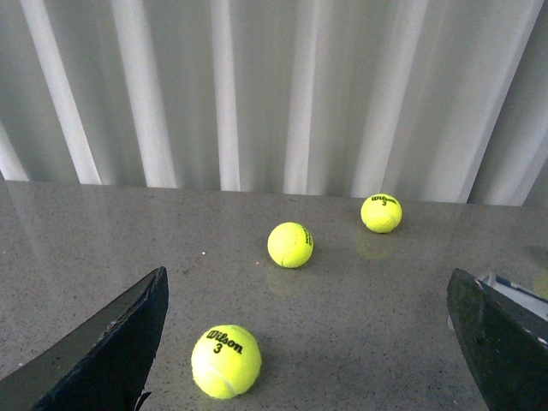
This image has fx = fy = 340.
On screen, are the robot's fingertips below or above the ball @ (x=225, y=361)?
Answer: above
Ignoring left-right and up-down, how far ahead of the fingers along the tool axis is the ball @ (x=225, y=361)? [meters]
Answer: 0.123 meters
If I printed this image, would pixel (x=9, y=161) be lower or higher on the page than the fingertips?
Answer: higher
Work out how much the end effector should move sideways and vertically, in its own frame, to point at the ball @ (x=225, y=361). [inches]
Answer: 2.1 inches to the left; 8.1 inches down
